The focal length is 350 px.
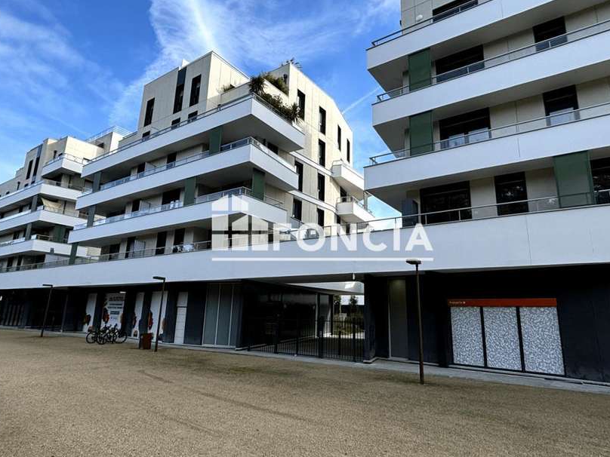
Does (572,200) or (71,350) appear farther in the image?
(71,350)

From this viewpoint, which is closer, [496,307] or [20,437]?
[20,437]

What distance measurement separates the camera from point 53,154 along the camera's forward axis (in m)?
42.1

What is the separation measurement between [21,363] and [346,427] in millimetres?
13481

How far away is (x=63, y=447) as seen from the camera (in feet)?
18.4

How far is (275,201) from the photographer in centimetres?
2290

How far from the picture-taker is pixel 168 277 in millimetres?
21234

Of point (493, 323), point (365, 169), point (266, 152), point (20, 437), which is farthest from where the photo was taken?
point (266, 152)

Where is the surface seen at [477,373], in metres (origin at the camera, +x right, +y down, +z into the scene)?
(6.39, 5.36, 12.73)

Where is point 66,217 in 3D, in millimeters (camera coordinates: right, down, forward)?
(-24053, -1118, 37002)

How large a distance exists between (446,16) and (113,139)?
35.4m

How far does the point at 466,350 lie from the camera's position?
13.8 metres

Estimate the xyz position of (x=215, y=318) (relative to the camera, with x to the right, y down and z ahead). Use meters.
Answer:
(-5.20, 5.31, 21.04)

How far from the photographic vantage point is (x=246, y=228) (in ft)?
66.2

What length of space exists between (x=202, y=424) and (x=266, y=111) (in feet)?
60.6

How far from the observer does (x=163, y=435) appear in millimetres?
6126

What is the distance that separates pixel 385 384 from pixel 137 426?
6.96m

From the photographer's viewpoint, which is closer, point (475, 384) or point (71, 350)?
point (475, 384)

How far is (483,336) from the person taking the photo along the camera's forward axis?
13.5 m

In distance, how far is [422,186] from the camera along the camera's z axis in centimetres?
1579

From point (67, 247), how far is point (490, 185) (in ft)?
125

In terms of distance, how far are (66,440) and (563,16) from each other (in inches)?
837

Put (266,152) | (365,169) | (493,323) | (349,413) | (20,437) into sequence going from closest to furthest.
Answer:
(20,437)
(349,413)
(493,323)
(365,169)
(266,152)
